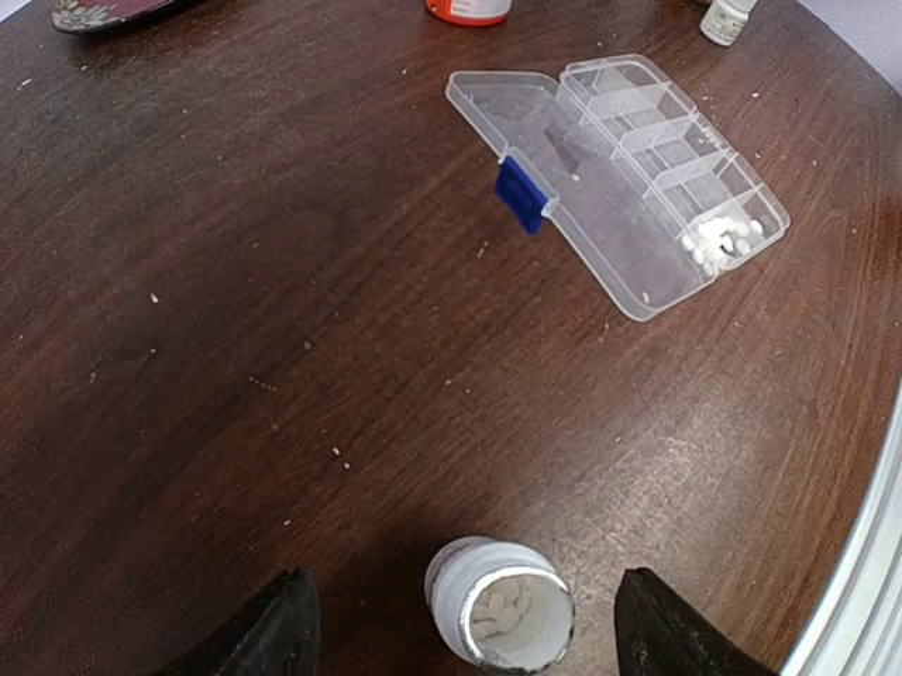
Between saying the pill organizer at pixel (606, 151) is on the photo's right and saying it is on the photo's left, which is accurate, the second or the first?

the first

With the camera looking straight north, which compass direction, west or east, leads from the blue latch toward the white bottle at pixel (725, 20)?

east

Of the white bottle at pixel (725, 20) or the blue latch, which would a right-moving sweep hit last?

the white bottle

